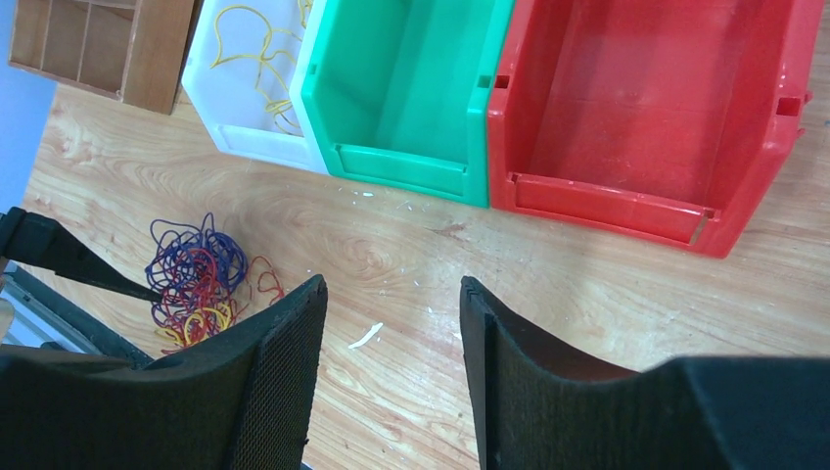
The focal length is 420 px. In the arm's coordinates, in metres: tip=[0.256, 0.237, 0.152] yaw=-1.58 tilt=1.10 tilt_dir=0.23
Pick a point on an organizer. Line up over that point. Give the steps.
Organizer: at (649, 97)
Where the gripper would land: (492, 297)
Gap right in the picture ≈ 0.100 m
Gap up in the picture ≈ 0.116 m
Picture right, in the arm's axes = (cos(yaw), sin(yaw)) = (cos(-1.58), sin(-1.58)) = (-0.009, -1.000)
Picture up, in the arm's axes = (-sin(yaw), cos(yaw)) = (1.000, -0.009)
Move = gap right × picture right + gap up × picture up = 0.100 × (-0.009, -1.000) + 0.116 × (1.000, -0.009) = (0.115, -0.101) m
Goal = tip + move = (0.256, 0.237) + (0.115, -0.101) = (0.371, 0.136) m
Distance to move = √(0.115² + (-0.101)²) = 0.153 m
Lined up to begin with (within 0.02 m)? 0.153 ≥ 0.02, so no
